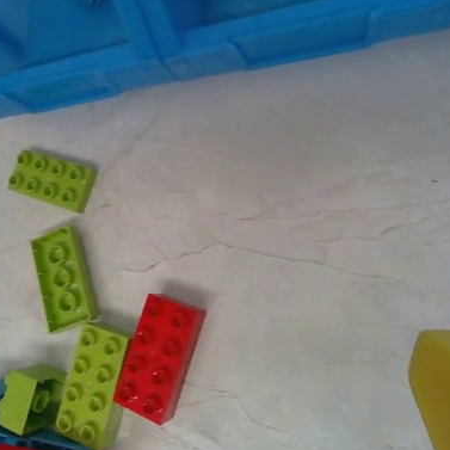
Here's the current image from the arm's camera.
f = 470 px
If the camera pans left, does the lime green brick @ [69, 304] leave the frame earlier or later than whatever is at the centre right now?
Answer:
Later
If you kept only the pixel columns with index below width / 2, would the lime oblong brick @ [28, 408] still be visible?
Answer:
Yes
